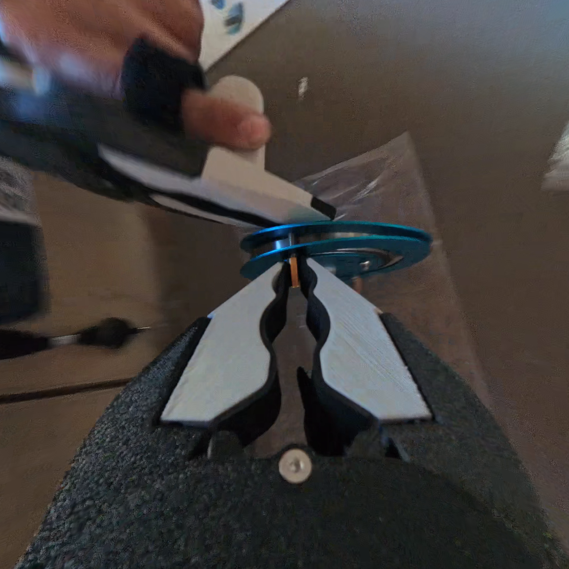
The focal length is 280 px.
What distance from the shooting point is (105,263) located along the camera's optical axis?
306 millimetres

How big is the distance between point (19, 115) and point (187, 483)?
130 millimetres

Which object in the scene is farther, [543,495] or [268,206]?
[543,495]

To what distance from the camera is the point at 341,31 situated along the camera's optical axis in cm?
27.3

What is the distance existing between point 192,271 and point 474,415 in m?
0.29

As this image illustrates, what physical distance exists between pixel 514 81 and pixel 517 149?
56mm

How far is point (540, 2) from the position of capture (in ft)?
0.68

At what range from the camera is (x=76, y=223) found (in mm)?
297

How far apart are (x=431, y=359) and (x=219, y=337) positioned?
0.205 feet

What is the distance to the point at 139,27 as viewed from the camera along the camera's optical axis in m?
0.12

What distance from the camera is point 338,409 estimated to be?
6.7 cm

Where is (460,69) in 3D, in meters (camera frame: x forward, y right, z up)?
(0.224, 0.146, 0.177)

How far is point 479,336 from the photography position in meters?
0.19

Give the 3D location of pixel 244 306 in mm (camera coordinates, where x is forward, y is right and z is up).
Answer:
(99, -14, -8)

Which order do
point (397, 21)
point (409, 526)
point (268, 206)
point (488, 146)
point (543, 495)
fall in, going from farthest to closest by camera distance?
point (397, 21), point (488, 146), point (543, 495), point (268, 206), point (409, 526)

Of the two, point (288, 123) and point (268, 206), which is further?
point (288, 123)

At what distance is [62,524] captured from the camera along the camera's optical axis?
4.9 cm

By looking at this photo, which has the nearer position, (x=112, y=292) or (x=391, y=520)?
(x=391, y=520)

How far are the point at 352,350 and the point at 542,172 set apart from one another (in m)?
0.22

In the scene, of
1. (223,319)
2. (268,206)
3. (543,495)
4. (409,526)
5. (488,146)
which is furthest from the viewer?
(488,146)

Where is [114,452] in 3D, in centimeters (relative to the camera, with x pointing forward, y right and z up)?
(5.9, -3.5, -3.5)

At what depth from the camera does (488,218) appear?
0.20 meters

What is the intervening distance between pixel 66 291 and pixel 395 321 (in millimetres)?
299
